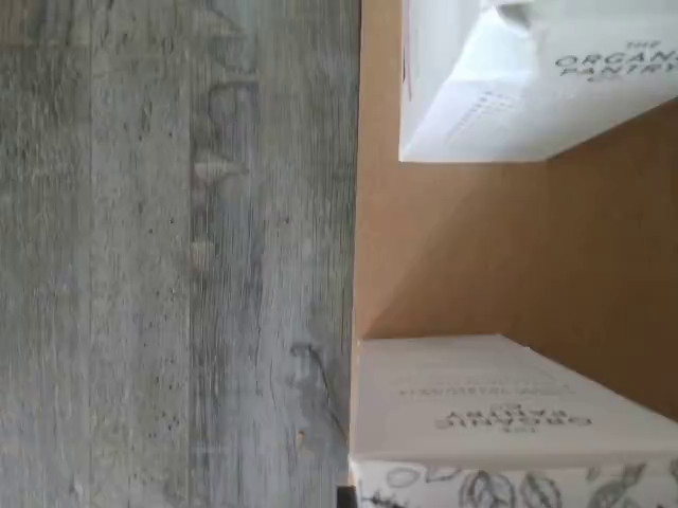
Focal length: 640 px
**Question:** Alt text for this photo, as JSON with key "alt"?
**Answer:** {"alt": "White Organic Pantry Co boxes on a brown cardboard surface beside grey wood-look planks"}

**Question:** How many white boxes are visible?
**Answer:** Two white boxes

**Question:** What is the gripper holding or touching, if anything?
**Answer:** No gripper contact with any object can be clearly seen.

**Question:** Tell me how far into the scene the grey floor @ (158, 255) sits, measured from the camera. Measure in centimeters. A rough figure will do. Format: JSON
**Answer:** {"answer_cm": 36}

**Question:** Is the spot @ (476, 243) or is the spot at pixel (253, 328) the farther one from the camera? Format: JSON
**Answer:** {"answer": "spot at pixel (253, 328)"}

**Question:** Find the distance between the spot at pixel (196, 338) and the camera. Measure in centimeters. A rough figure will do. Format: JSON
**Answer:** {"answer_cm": 36}

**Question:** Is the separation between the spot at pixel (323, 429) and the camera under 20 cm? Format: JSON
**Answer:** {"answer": false}

